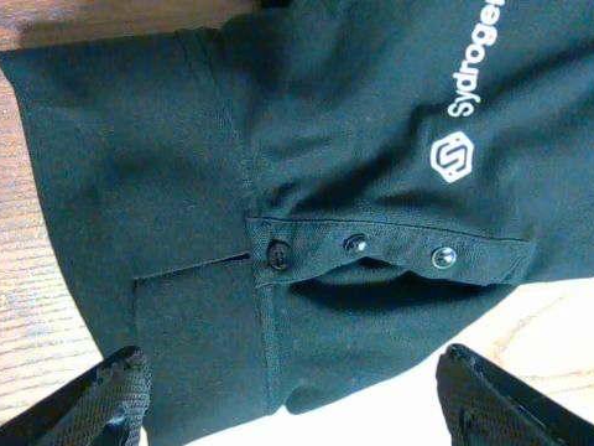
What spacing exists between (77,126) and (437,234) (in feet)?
0.527

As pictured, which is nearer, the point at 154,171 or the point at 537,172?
the point at 154,171

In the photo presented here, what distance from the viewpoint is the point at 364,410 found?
245 mm

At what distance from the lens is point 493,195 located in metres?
0.199

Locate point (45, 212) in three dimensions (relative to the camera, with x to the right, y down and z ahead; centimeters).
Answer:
(-10.7, -0.4, 16.9)

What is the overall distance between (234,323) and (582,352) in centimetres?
24.8

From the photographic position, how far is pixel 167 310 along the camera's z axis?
173 mm

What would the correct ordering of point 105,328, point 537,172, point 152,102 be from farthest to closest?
point 537,172 → point 105,328 → point 152,102

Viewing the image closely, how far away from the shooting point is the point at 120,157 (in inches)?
6.48

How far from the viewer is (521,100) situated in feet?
0.635

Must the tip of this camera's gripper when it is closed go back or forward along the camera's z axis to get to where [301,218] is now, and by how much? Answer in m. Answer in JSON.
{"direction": "forward", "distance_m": 0.084}

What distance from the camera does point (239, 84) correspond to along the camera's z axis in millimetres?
165

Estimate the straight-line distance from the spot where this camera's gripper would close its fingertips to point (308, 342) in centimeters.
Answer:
9.7

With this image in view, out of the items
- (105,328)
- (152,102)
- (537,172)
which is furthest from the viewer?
(537,172)

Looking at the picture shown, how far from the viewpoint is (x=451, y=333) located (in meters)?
0.209

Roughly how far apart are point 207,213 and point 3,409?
143 mm

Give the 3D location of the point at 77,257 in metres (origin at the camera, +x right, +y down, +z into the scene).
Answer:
(-0.095, 0.015, 0.172)

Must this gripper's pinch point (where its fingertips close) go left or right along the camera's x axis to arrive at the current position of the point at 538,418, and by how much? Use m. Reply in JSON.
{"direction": "right", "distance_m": 0.038}

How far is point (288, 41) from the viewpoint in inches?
6.59

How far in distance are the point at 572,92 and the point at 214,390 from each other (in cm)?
22.9

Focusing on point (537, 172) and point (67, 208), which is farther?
point (537, 172)

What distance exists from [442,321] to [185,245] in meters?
0.132

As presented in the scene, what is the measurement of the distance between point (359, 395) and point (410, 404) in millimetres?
37

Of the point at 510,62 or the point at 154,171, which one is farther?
the point at 510,62

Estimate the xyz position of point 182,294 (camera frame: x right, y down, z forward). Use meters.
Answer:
(-0.049, 0.031, 0.173)

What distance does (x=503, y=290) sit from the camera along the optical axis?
21.5 cm

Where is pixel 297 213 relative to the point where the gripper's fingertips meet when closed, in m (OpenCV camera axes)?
(0.002, -0.038, 0.085)
